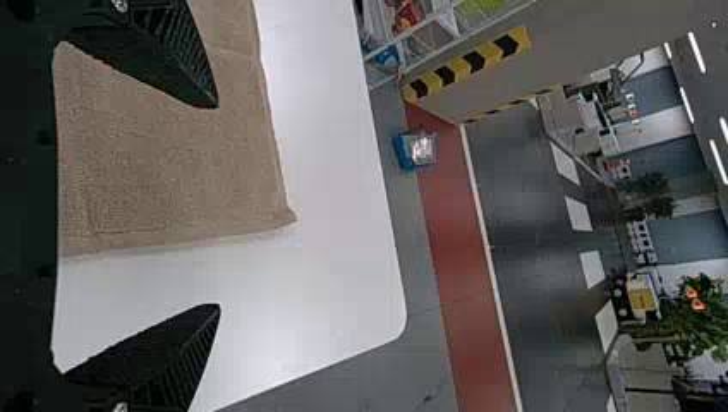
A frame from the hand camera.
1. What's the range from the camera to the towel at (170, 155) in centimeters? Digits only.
32
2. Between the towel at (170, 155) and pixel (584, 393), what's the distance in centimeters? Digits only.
498
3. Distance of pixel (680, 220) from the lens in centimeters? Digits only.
973
